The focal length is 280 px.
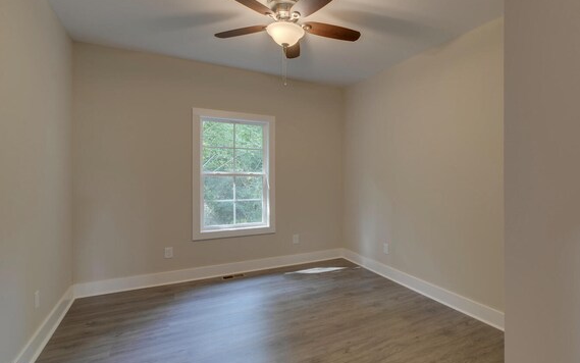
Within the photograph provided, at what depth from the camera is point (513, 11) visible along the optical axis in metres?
1.01

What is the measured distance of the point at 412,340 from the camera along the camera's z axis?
2.19 meters

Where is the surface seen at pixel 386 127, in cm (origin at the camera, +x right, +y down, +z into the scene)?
(121, -67, 355)

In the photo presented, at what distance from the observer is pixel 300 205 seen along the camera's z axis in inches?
160

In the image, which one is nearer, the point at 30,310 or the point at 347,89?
the point at 30,310

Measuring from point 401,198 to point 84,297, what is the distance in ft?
11.8

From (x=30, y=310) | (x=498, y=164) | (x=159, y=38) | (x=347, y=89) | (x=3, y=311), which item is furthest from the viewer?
(x=347, y=89)

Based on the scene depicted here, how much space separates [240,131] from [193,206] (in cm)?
114

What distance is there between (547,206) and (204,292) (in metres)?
3.00

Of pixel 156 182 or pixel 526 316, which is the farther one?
pixel 156 182

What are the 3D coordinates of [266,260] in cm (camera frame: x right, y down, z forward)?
(-31, 106, 385)

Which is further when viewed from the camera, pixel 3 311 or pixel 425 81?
pixel 425 81

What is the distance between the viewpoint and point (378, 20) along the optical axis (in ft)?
8.02

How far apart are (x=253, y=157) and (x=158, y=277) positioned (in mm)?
1842

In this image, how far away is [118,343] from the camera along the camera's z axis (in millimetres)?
2156

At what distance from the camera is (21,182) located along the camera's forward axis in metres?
1.85

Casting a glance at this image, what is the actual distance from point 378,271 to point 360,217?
0.76 m

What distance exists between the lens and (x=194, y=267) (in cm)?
346

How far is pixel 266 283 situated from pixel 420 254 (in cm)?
176

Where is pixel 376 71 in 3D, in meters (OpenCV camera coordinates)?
(1.10, -1.39, 3.60)

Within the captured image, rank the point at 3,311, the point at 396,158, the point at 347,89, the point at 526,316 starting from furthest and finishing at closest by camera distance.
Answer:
the point at 347,89, the point at 396,158, the point at 3,311, the point at 526,316

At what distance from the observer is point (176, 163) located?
3.38 metres

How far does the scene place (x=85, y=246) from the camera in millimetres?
2989
